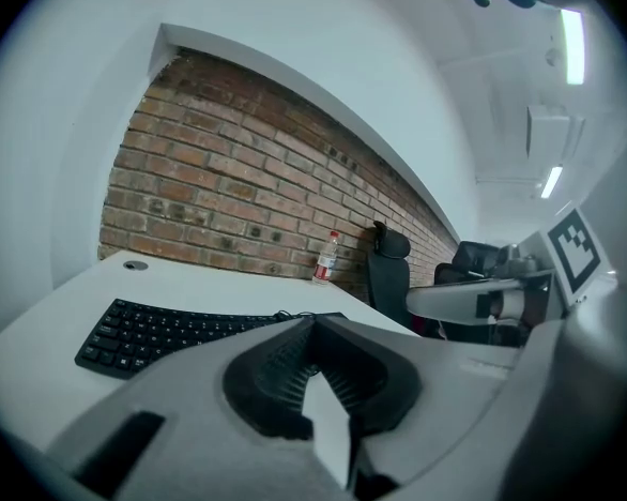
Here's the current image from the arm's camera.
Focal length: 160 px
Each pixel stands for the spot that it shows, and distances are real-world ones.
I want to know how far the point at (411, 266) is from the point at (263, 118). Straight line: 61.2 inches.
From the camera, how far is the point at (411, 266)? Somewhere near 54.1 inches.
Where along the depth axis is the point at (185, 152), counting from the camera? Somewhere near 15.2 inches.
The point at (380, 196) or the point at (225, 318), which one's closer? The point at (225, 318), by the look of it.
